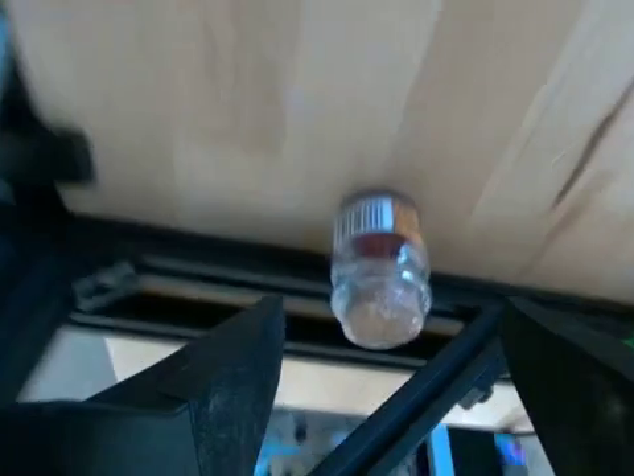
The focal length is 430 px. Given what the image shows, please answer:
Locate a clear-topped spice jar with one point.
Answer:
[379, 271]

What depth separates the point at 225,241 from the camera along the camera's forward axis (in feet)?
0.726

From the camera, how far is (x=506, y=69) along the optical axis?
15.3 cm

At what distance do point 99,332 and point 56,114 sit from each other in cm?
12.4

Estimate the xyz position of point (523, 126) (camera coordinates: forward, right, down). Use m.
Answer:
(0.168, 0.084, -0.046)

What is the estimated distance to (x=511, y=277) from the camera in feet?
0.750

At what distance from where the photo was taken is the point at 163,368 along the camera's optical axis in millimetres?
70

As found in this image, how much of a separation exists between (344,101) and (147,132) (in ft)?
0.273

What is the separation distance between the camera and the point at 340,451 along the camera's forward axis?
6.19 inches

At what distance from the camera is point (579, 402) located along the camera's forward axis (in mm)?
70

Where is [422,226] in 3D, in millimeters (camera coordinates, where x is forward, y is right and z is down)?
(208, 52, -6)

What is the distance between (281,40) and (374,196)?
0.241 feet

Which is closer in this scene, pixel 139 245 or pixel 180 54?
pixel 180 54

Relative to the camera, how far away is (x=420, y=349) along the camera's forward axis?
0.826ft

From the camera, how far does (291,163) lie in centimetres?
18.9

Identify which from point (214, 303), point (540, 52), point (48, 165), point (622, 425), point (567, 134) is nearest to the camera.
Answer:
point (622, 425)

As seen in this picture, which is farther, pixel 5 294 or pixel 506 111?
pixel 5 294

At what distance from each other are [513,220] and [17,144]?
0.728 ft
